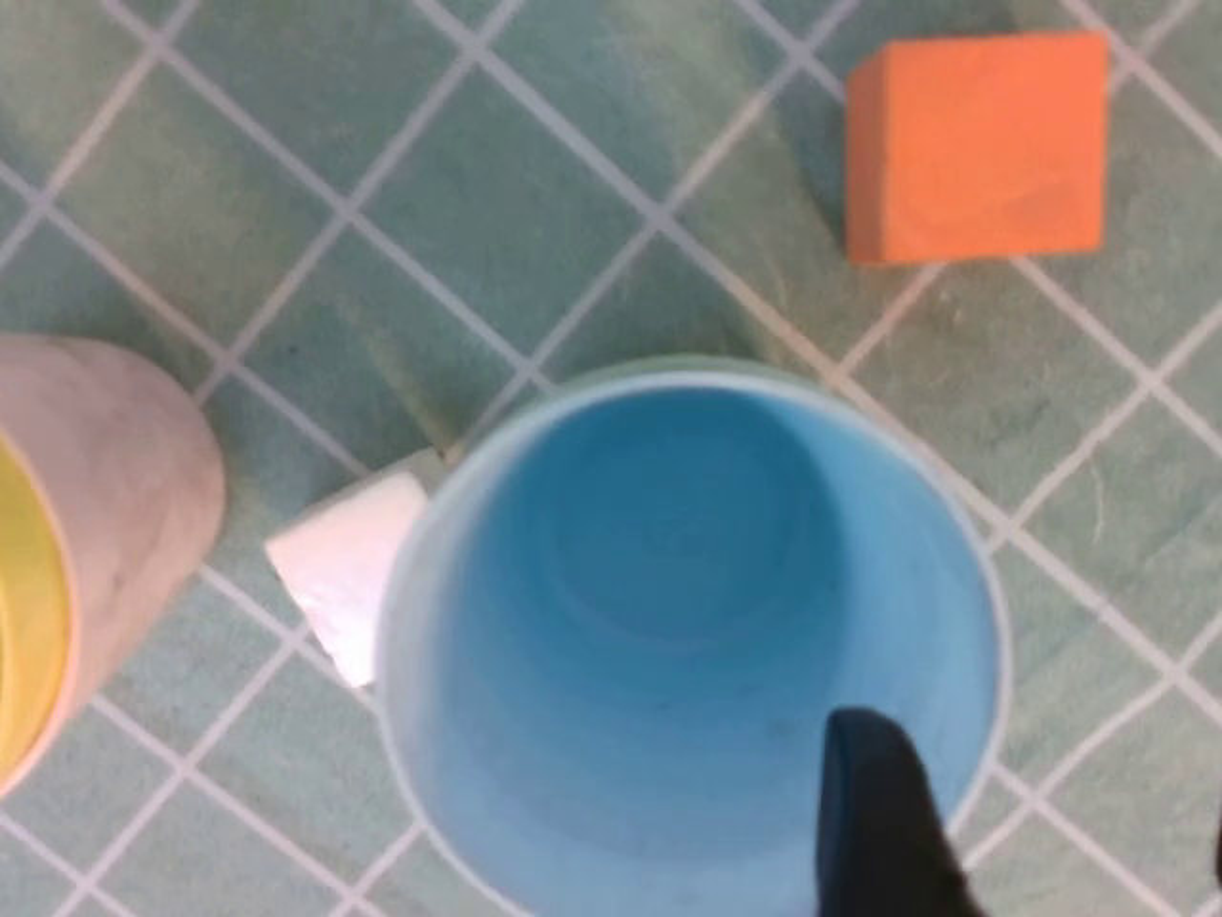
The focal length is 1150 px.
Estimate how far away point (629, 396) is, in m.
0.24
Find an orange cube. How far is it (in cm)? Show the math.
Position in the image: (978, 134)
Endpoints: (846, 148), (1104, 148)
Size in the image = 1104 - 846 = 258 px
True size ~ 4.7 cm
Depth = focal length * true size / size in the image = 1150 * 4.7 / 258 = 20.9 cm
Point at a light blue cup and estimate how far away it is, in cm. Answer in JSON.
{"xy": [684, 558], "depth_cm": 24.4}
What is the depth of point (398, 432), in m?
0.24
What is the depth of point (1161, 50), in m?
0.24
